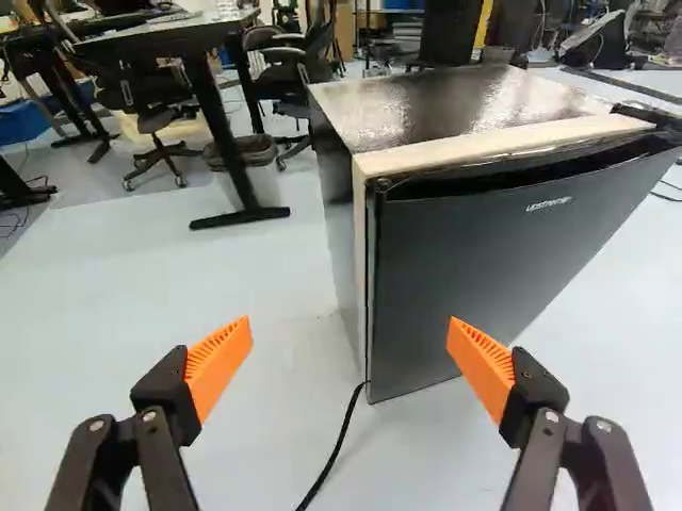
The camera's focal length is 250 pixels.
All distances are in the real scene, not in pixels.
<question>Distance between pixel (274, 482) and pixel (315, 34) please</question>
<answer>1.84 meters.</answer>
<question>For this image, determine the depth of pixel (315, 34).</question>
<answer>1.25 meters.</answer>
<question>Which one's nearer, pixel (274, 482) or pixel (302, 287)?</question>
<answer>Pixel (274, 482).</answer>
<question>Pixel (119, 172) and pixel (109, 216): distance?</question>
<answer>0.64 meters.</answer>
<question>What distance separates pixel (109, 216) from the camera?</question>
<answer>1.56 meters.</answer>
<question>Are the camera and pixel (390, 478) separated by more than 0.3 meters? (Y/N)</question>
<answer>Y.</answer>
